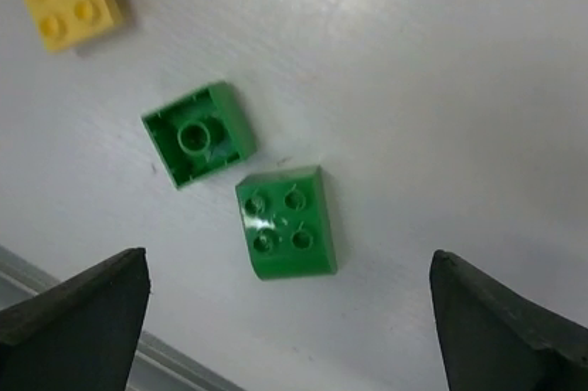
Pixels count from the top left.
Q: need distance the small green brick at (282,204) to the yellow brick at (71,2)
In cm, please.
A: 11.1 cm
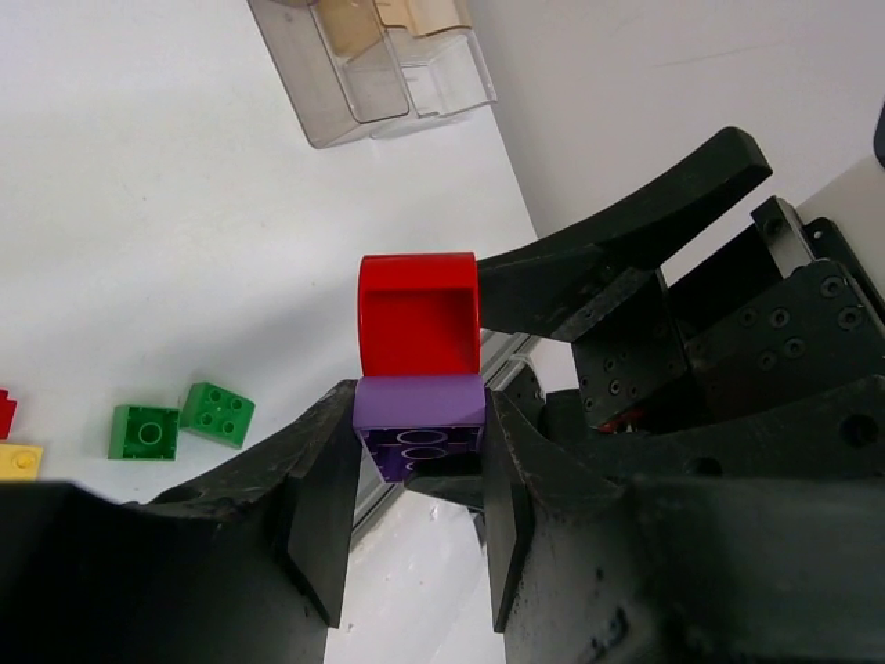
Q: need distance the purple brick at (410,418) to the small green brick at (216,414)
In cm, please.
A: 26.7 cm
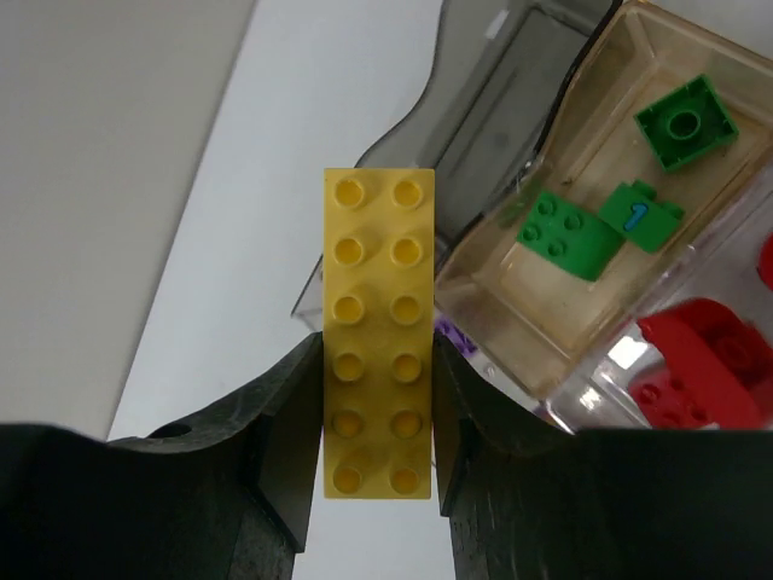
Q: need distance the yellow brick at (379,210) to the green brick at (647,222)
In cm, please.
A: 14.5 cm
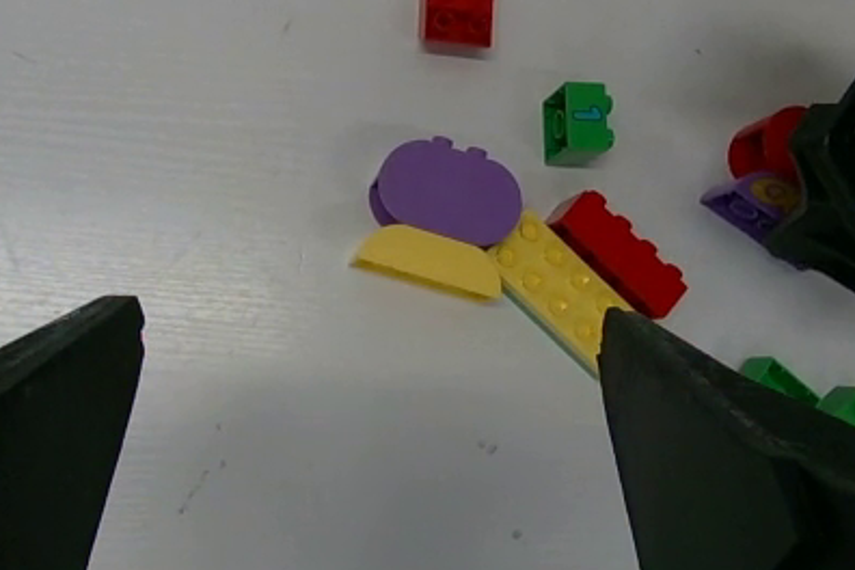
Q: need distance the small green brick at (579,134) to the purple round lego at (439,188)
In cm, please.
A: 7.0 cm
